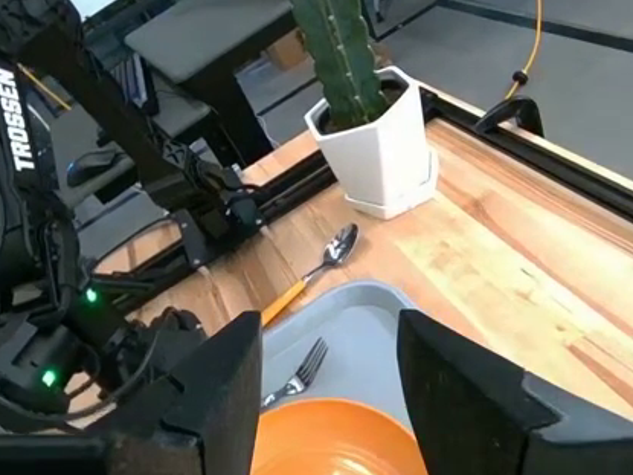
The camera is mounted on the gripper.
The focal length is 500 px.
the spot at (368, 294) further than 40 centimetres from cam

Yes.

distance from camera to the spot at (276, 9)? Answer in a sentence.

The spot at (276, 9) has a depth from the camera of 101.7 centimetres.

Which one is less deep in the scene, the spot at (557, 100) or the spot at (333, 220)? Answer in a sentence.

Between the spot at (557, 100) and the spot at (333, 220), the one that comes first in depth is the spot at (333, 220).

Looking at this photo, what's the depth of the spot at (441, 310)? Answer in a sentence.

The z-distance from the camera to the spot at (441, 310) is 51.6 centimetres.

What's the spatial distance between the spot at (368, 294) and the spot at (557, 100)? Answer in a sentence.

The distance separating the spot at (368, 294) and the spot at (557, 100) is roughly 189.7 centimetres.

